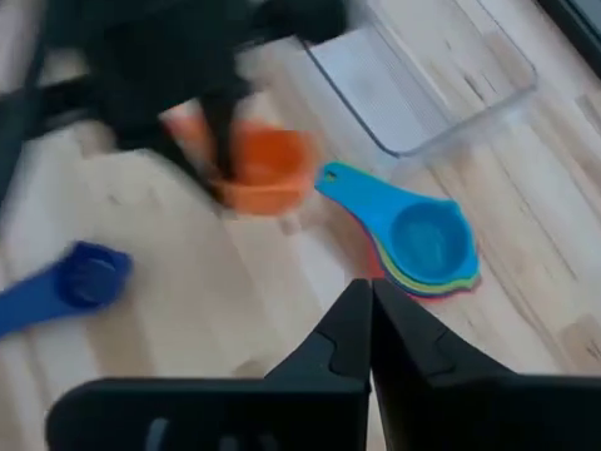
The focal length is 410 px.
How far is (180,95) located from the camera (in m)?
0.168

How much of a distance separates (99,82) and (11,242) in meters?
0.255

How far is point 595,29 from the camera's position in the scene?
1.432ft

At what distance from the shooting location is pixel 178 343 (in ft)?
1.082

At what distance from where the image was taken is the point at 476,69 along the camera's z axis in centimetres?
43.2

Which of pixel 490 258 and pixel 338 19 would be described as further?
pixel 490 258

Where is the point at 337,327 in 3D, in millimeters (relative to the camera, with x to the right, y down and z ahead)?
(7, 19, 75)

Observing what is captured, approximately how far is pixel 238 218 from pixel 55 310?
0.156 m

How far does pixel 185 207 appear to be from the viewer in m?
0.367

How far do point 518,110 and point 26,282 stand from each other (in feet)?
1.592

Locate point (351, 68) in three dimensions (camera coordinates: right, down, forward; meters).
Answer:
(0.054, -0.165, 0.424)

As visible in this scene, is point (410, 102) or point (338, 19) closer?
point (338, 19)

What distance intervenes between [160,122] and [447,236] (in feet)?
0.718

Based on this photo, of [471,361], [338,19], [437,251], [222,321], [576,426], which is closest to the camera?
[576,426]

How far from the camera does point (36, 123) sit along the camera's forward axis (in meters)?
0.172

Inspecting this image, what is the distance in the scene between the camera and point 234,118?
0.203 metres

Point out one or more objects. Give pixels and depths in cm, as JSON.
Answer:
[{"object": "orange cup", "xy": [262, 169], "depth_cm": 24.1}]

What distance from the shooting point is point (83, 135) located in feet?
1.266
